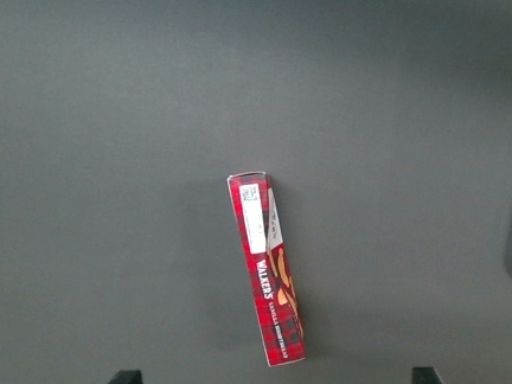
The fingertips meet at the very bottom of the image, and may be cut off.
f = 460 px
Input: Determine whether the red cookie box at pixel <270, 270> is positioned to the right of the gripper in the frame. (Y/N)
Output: N
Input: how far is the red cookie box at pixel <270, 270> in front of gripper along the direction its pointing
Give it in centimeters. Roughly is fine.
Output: 33 centimeters
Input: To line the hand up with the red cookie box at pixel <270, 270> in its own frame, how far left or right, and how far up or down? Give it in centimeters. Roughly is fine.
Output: left 3 centimeters; down 5 centimeters
